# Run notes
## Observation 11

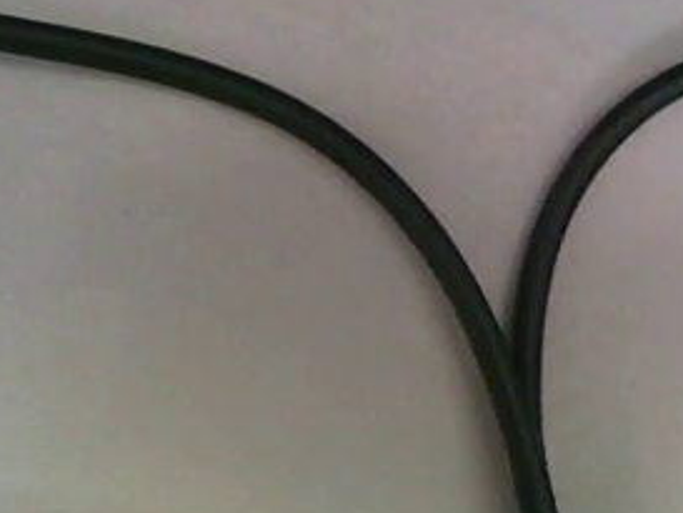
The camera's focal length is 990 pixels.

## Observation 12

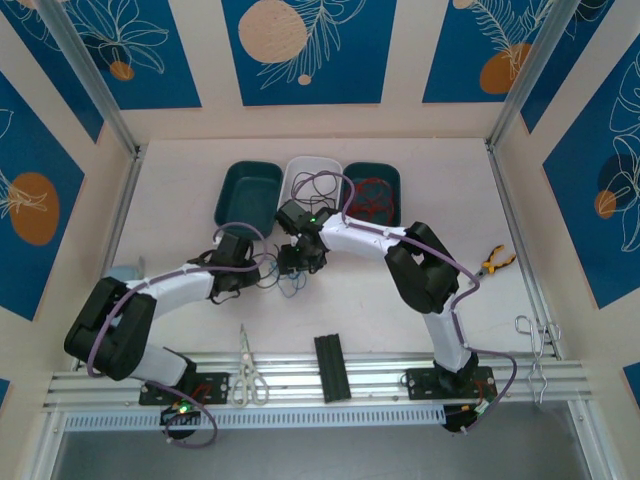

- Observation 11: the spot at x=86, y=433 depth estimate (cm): 9.1
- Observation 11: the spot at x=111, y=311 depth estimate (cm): 9.1
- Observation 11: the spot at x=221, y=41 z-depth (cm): 9.1
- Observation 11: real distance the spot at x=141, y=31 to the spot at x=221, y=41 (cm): 0.7
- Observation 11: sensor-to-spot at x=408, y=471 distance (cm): 9.4
